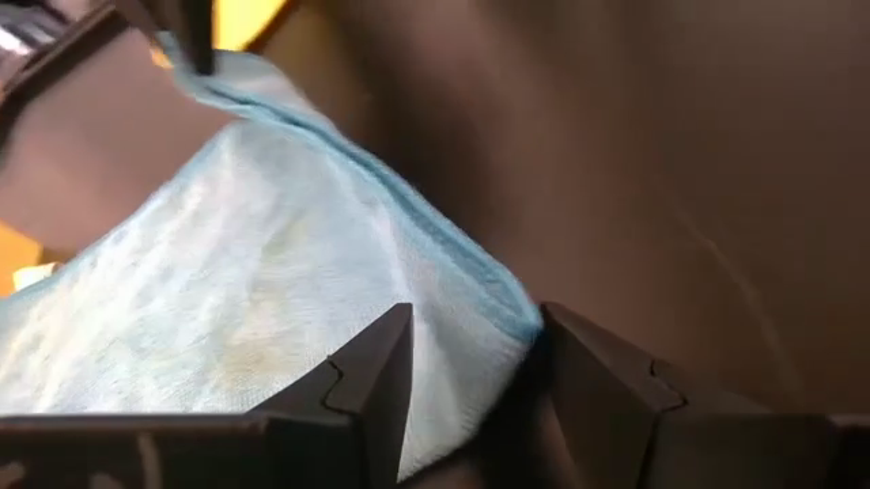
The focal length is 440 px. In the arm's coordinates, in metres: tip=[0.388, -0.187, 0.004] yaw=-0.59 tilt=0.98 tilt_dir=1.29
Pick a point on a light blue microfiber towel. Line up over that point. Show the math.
Light blue microfiber towel: pixel (286, 239)
Spot straight below the gripper: (491, 337)
Error right in the picture ≈ -0.084 m
Error up in the picture ≈ 0.056 m
Picture right, in the arm's axes = (cos(yaw), sin(yaw)) = (cos(-0.59), sin(-0.59)) = (0.831, -0.556)
Picture up, in the arm's axes = (-sin(yaw), cos(yaw)) = (0.556, 0.831)
Move = error right × picture right + error up × picture up = -0.084 × (0.831, -0.556) + 0.056 × (0.556, 0.831) = (-0.039, 0.093) m
Goal = tip + move = (0.388, -0.187) + (-0.039, 0.093) = (0.349, -0.094) m
Distance to move = √((-0.039)² + 0.093²) = 0.101 m
Lined up to begin with (within 0.02 m)? 0.101 ≥ 0.02, so no
